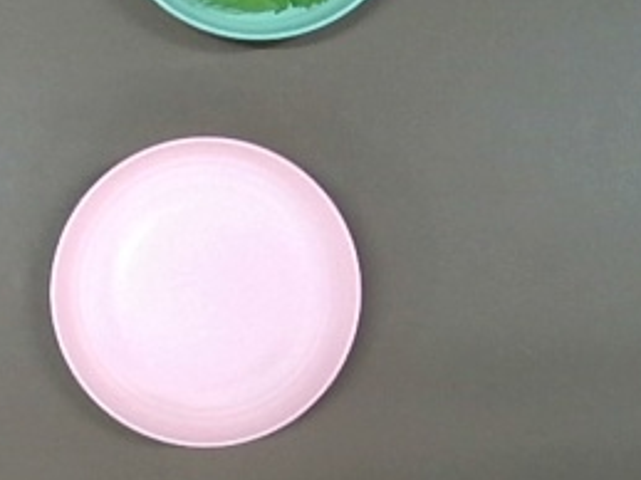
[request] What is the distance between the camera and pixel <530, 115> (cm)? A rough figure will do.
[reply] 67cm
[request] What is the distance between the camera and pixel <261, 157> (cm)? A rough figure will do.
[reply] 63cm
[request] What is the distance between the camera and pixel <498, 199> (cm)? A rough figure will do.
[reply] 66cm
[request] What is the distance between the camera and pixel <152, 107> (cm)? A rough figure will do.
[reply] 63cm
